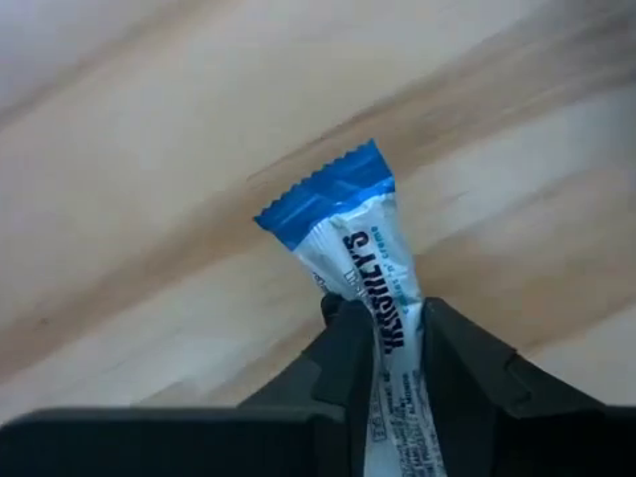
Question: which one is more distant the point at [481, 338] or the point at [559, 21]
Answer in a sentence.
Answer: That's the point at [559, 21].

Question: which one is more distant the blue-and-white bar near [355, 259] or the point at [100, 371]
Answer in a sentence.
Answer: That's the point at [100, 371].

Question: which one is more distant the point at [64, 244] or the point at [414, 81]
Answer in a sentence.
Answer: That's the point at [64, 244].

